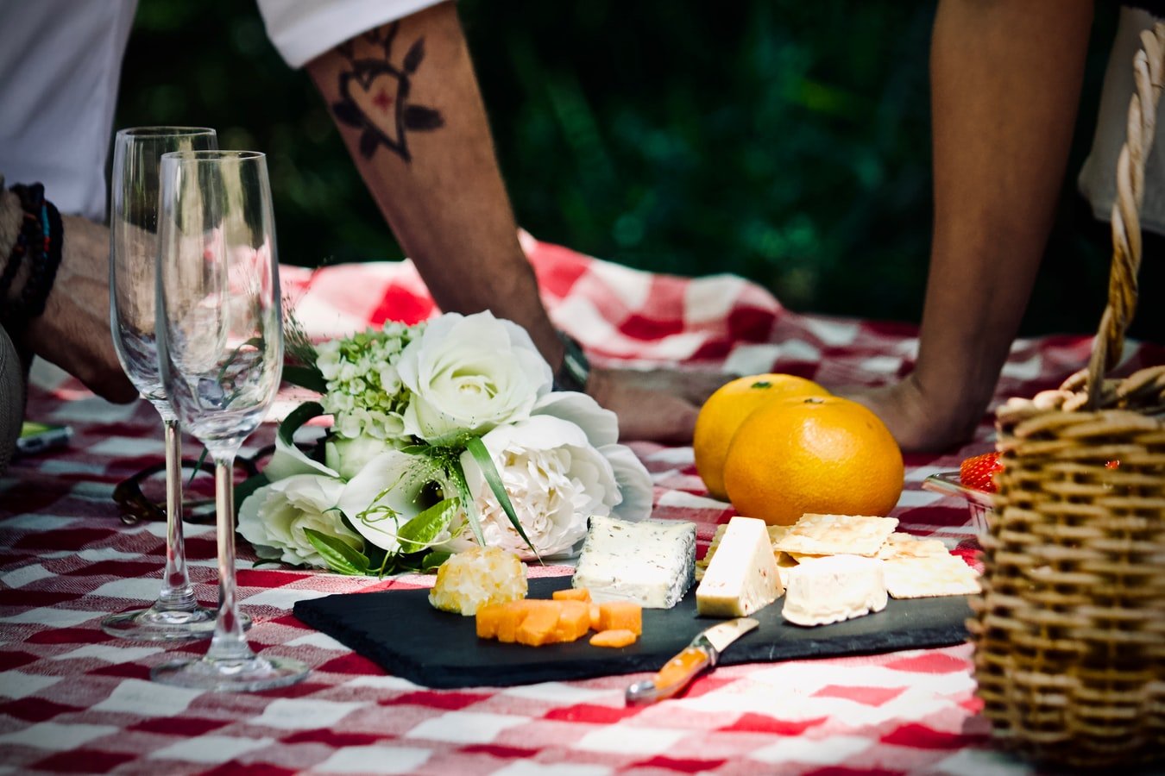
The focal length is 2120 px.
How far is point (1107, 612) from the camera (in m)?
0.756
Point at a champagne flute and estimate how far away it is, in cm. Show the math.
Pixel: (220, 360)
Opposite edges: (211, 152), (229, 686)
Size in the image = √((229 - 211)² + (686 - 152)²) = 534 px
Actual size ≈ 20.4 cm
Depth = focal length × actual size / size in the image = 2120 × 20.4 / 534 = 81.0 cm
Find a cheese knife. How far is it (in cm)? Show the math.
Pixel: (689, 662)
Opposite edges: (628, 705), (752, 618)
Size in the image = √((752 - 628)² + (705 - 618)²) = 151 px
Actual size ≈ 6.0 cm
Depth = focal length × actual size / size in the image = 2120 × 6.0 / 151 = 84.2 cm
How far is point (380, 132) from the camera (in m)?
1.284
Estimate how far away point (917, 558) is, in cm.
96.9
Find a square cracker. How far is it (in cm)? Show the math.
Pixel: (836, 535)
Opposite edges: (772, 543), (897, 526)
Size in the image = √((897 - 772)² + (543 - 526)²) = 126 px
Actual size ≈ 5.8 cm
Depth = focal length × actual size / size in the image = 2120 × 5.8 / 126 = 97.6 cm
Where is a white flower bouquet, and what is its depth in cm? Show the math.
Pixel: (437, 452)
Opposite edges: (242, 486), (626, 448)
Size in the image = √((626 - 242)² + (486 - 448)²) = 386 px
Actual size ≈ 18.5 cm
Depth = focal length × actual size / size in the image = 2120 × 18.5 / 386 = 101.6 cm
